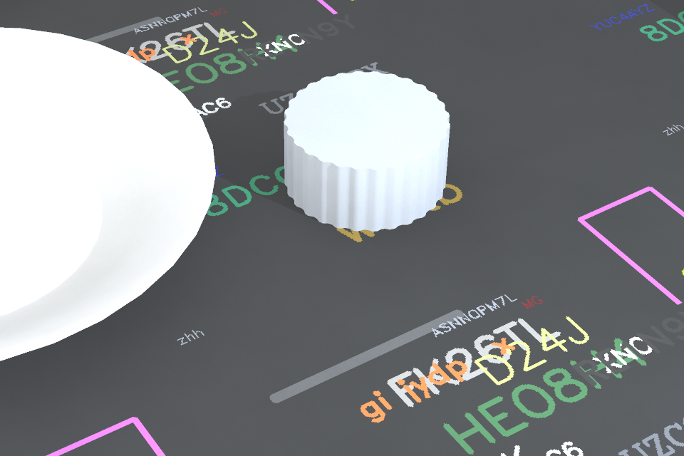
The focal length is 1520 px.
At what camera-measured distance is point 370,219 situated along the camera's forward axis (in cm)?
52.5

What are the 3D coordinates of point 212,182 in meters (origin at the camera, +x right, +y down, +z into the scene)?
(-0.043, -0.015, 0.509)

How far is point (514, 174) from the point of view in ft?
1.817

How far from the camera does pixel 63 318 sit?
0.468 meters

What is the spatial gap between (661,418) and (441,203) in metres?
0.120

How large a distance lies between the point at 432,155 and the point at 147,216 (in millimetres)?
99

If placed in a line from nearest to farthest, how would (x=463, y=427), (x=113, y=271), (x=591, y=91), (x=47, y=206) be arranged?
(x=463, y=427) → (x=113, y=271) → (x=47, y=206) → (x=591, y=91)

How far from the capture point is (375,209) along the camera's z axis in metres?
0.522

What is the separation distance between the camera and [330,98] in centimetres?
54.1

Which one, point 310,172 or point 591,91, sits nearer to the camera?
point 310,172

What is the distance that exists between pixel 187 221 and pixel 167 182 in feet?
0.103

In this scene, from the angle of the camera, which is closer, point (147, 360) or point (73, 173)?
point (147, 360)

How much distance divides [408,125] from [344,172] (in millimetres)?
33

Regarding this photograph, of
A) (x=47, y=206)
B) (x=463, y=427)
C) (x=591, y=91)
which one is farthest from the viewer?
(x=591, y=91)

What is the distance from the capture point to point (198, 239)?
0.523 m

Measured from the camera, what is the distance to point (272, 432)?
0.457m

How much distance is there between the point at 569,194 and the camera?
0.546 m

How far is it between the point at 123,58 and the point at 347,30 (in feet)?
0.343

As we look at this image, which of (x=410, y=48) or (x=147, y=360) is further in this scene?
(x=410, y=48)

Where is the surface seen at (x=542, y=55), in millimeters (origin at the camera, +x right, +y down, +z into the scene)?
(81, -70, 613)

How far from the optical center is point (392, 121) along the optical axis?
0.531 m

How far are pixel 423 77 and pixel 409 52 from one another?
18mm

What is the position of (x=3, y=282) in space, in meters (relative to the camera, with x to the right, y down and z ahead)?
(-0.111, 0.018, 0.499)
